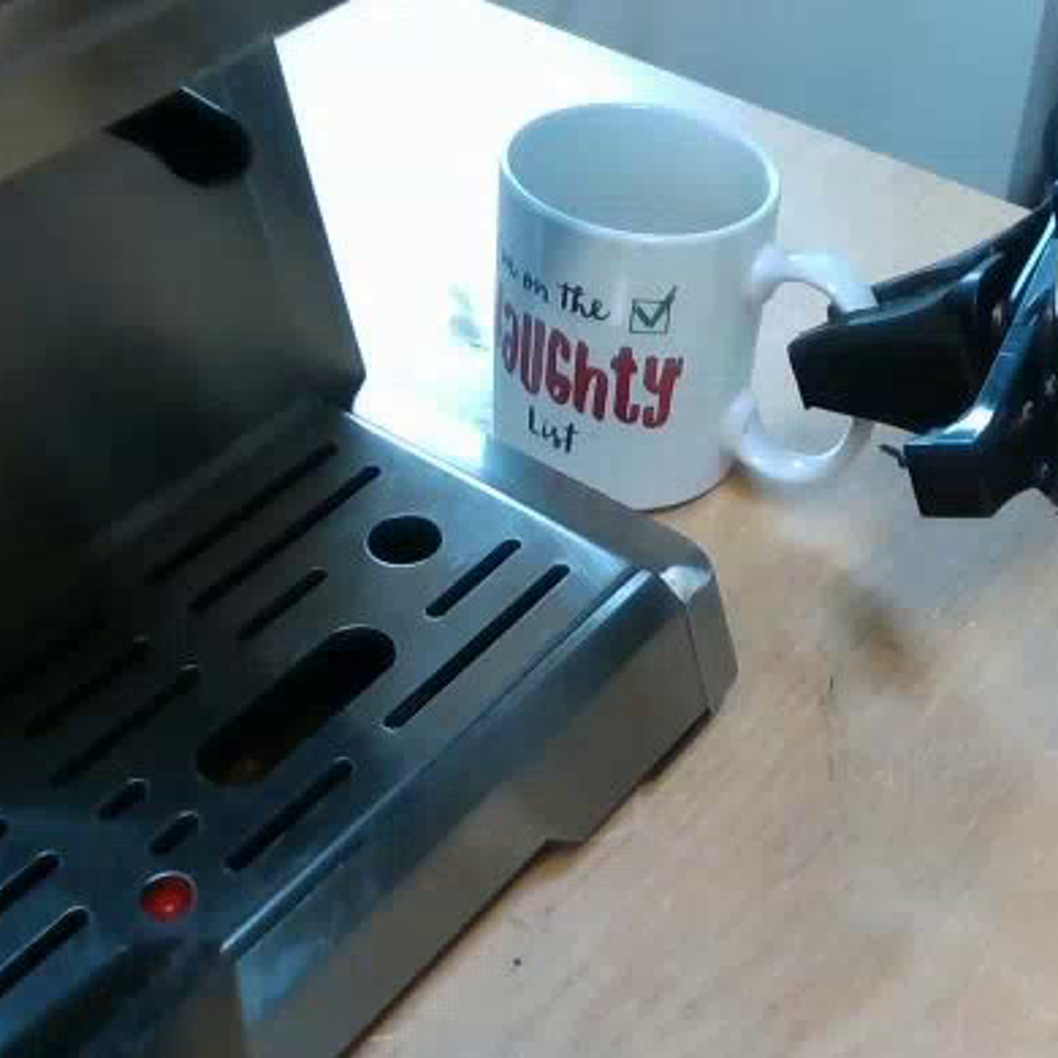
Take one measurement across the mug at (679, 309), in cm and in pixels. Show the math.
Real size ~ 11.6 cm
Edge pixels: (679, 107), (679, 505)
Size in the image = 505 - 107 = 398 px
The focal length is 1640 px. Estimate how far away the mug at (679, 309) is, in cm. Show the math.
Depth = focal length * real size / size in the image = 1640 * 11.6 / 398 = 47.8 cm
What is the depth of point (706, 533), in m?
0.508
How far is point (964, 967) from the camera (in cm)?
40.4
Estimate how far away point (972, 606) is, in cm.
49.2
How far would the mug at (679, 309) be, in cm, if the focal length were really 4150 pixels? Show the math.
Depth = focal length * real size / size in the image = 4150 * 11.6 / 398 = 121.0 cm
